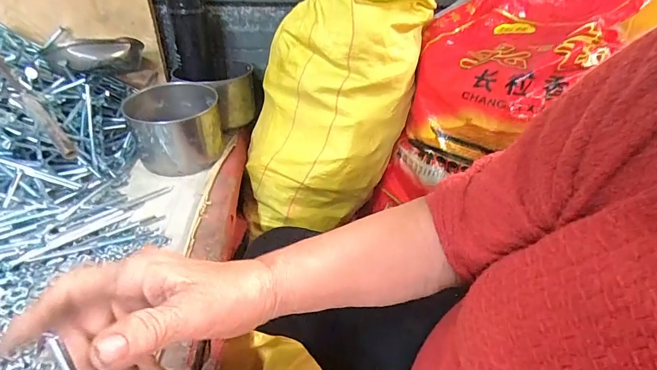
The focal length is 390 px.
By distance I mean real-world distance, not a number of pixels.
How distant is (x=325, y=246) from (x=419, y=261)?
87mm

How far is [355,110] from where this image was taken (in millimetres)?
572

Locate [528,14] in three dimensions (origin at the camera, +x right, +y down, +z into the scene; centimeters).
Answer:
(33.5, -28.6, 65.6)

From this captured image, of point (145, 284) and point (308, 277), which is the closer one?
point (145, 284)

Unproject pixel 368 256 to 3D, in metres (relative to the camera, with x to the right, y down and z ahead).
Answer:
(0.034, 0.060, 0.328)

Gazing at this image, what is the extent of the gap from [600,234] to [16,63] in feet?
2.41

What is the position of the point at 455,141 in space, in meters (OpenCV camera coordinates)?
(0.189, -0.064, 0.580)

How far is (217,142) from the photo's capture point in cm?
59.6

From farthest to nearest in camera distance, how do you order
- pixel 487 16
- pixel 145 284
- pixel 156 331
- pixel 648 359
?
pixel 487 16 > pixel 145 284 > pixel 156 331 > pixel 648 359

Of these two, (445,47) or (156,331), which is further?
(445,47)

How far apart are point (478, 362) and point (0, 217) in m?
0.49

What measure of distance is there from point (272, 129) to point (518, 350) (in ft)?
1.62

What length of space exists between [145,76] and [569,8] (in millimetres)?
720

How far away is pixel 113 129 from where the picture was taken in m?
0.62

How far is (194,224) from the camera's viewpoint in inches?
19.56

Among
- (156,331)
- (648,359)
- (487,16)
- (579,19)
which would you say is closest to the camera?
(648,359)

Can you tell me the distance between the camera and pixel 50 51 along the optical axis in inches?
21.43

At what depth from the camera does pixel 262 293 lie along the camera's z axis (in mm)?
268

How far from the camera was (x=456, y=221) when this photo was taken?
32.6 cm

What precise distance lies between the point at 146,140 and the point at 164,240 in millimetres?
187

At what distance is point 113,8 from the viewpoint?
2.029 feet

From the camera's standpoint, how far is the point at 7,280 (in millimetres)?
387

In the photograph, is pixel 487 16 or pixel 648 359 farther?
pixel 487 16
